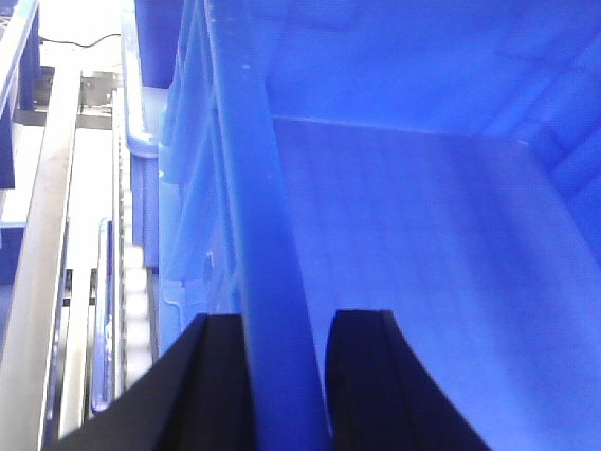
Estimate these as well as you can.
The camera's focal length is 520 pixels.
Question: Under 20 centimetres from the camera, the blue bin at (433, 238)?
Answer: no

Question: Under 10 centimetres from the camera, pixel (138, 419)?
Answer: yes

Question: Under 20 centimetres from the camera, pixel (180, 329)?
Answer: no

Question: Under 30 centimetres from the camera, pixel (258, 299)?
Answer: yes

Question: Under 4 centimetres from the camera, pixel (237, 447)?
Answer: no

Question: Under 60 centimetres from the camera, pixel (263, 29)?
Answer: yes

